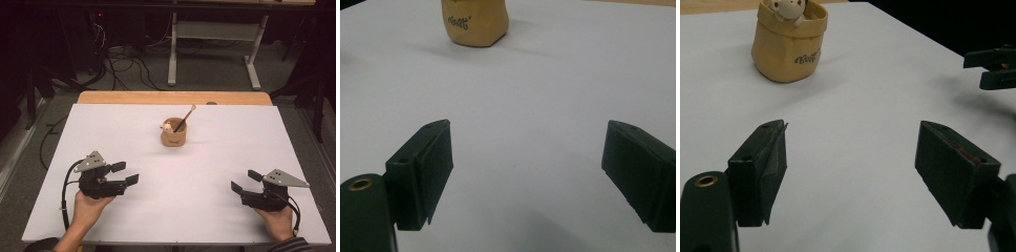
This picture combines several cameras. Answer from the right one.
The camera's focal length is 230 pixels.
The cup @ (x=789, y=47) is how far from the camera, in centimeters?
about 24.2 cm
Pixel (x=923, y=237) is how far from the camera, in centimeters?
about 19.4 cm
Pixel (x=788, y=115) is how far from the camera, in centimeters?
about 24.3 cm
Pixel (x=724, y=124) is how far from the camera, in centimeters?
about 20.7 cm
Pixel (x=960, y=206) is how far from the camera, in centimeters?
about 7.7 cm
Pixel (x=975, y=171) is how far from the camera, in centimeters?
about 7.1 cm
